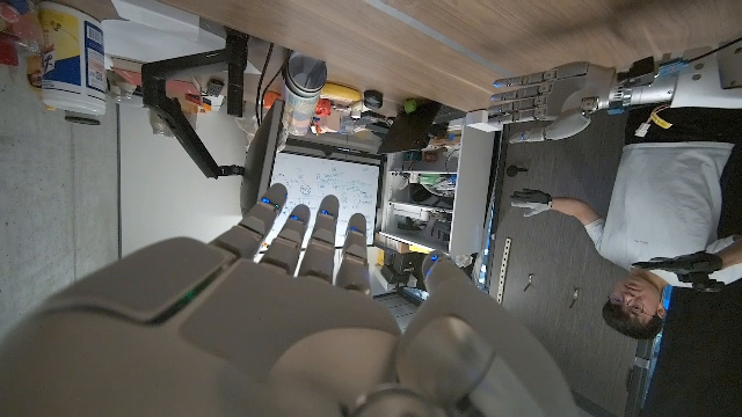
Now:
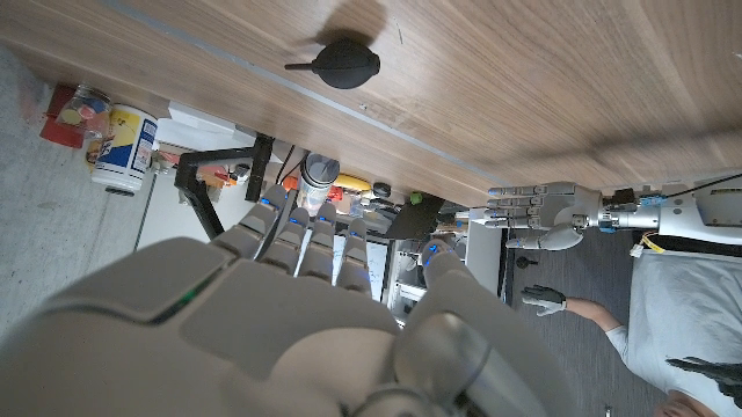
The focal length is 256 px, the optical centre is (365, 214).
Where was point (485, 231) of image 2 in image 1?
[477, 141]
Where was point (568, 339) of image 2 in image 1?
[549, 237]
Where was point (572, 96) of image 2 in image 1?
out of view
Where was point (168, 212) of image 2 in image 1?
[144, 148]
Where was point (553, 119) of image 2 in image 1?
out of view
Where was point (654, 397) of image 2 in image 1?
[617, 276]
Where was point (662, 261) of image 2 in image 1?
[649, 153]
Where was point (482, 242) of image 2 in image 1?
[474, 154]
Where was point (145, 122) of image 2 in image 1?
[86, 25]
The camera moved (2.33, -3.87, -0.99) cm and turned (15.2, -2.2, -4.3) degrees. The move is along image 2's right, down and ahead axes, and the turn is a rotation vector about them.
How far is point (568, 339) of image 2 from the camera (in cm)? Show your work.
Same point in image 1: (549, 237)
Lens distortion: small, but non-square pixels can throw off triangulation
Estimated depth ≈ 176.5 cm
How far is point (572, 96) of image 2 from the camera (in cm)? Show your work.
Same point in image 1: out of view, so can't triangulate
Estimated depth ≈ 35.7 cm
